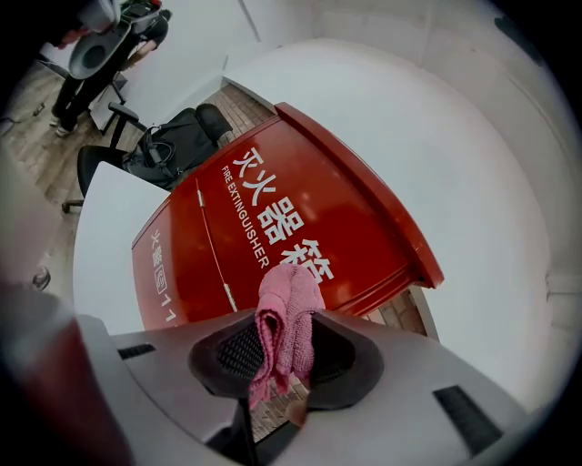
> Is the spot at <269, 319> nearer the camera than the spot at <185, 156> is? (yes/no)
yes
> Checking: how far is the spot at <318, 187> from my camera right now in inches? No need to be exact. Number only.
6
> How far off is the spot at <331, 320> from whoever took this picture in inches? No need to be exact. Number only.
3
> Tell me how far into the scene the spot at <394, 145> sits, measured from the camera. I need it in inches. No need to be exact. Number only.
17
